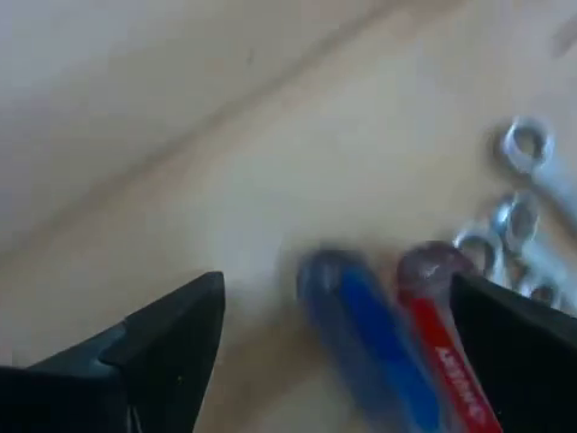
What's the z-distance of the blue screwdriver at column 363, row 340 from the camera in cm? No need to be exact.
Estimated at 11 centimeters.

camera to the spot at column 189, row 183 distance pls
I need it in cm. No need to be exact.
11 centimeters.

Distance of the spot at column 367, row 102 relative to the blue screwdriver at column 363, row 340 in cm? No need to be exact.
~8 centimeters

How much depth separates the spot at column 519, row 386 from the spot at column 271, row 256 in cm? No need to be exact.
4 centimeters farther.

